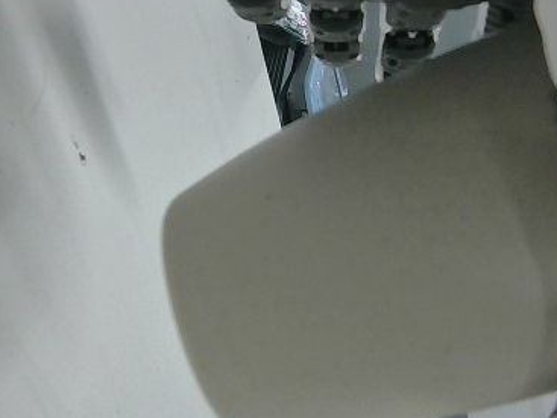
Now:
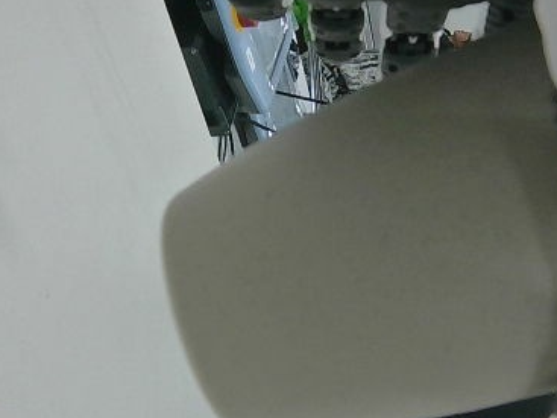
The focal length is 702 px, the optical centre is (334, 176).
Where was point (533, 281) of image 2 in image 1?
moved
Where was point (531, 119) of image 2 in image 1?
moved
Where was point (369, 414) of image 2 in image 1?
moved
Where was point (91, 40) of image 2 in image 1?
hidden
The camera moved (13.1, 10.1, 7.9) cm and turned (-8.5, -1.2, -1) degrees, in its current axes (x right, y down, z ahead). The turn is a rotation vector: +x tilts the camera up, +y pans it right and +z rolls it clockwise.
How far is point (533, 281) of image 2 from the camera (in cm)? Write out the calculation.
Same point in image 1: it moved, so can't triangulate
Estimated depth ≈ 10.5 cm
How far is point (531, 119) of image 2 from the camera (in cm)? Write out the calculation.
Same point in image 1: it moved, so can't triangulate
Estimated depth ≈ 11.1 cm
